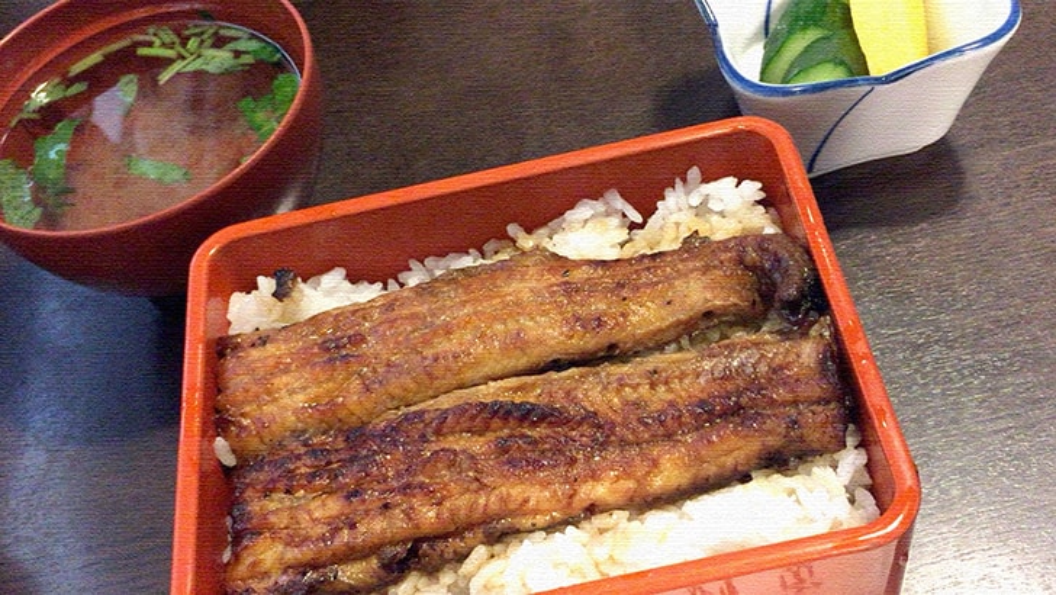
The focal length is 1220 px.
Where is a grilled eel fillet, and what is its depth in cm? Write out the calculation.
Location: (491, 330)
Edges: (221, 395), (808, 260)
Size in the image = sqrt((808 - 221)^2 + (395 - 260)^2) = 602 px
Actual size: about 15.0 cm
Depth = focal length * actual size / size in the image = 1220 * 15.0 / 602 = 30.4 cm
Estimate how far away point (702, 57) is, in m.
0.403
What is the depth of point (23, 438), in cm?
34.9
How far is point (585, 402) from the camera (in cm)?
29.2
